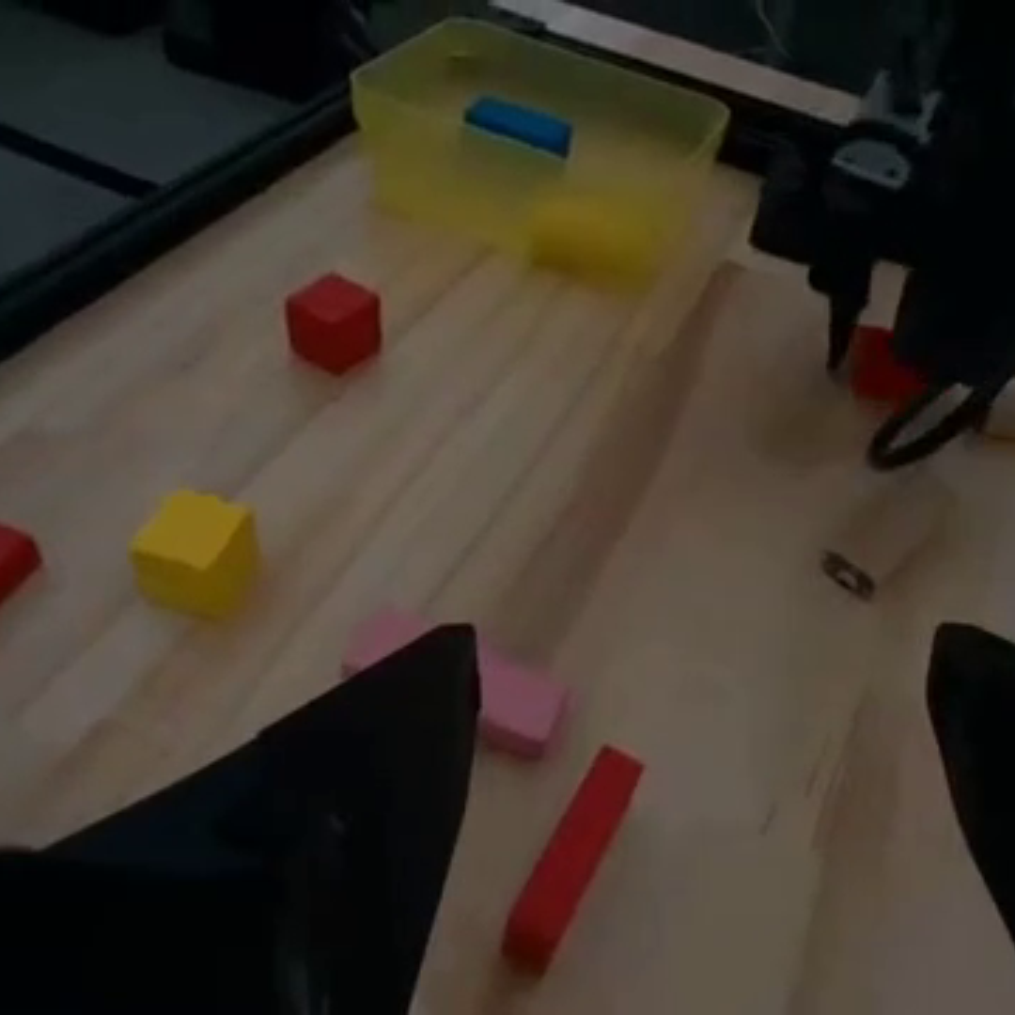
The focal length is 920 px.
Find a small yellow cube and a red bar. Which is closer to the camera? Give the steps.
Small yellow cube: at (193, 551), depth: about 30.6 cm
Red bar: at (562, 872), depth: about 25.6 cm
Depths: 25.6 < 30.6
Closer to the camera: red bar
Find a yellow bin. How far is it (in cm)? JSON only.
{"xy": [587, 212], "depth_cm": 47.6}
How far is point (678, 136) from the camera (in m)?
0.546
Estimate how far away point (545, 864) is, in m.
0.255
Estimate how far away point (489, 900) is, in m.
0.274
